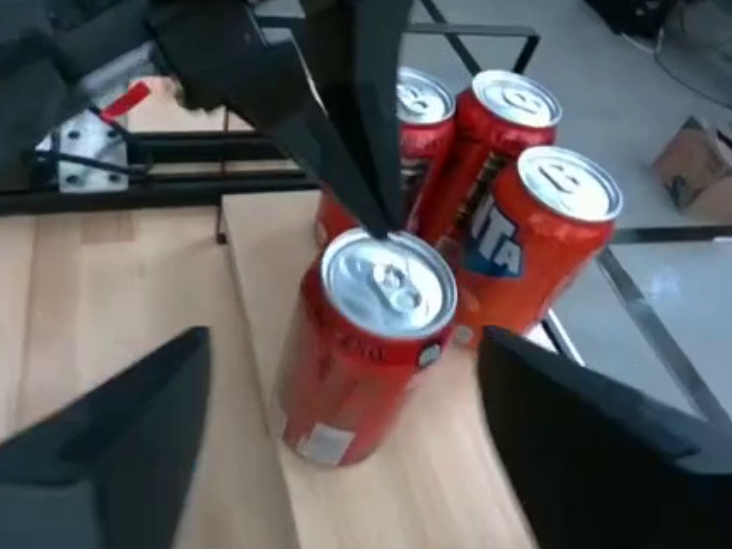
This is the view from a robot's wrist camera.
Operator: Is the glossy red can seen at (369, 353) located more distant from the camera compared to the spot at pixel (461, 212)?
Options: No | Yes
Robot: No
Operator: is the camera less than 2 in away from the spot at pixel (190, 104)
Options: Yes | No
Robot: No
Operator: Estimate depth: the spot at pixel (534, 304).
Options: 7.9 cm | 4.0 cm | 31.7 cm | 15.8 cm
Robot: 31.7 cm
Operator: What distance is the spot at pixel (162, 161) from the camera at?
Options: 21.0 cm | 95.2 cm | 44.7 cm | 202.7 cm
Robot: 44.7 cm
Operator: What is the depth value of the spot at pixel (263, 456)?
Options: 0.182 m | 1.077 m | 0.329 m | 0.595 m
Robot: 0.329 m
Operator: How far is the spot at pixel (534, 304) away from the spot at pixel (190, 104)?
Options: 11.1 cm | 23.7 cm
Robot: 23.7 cm
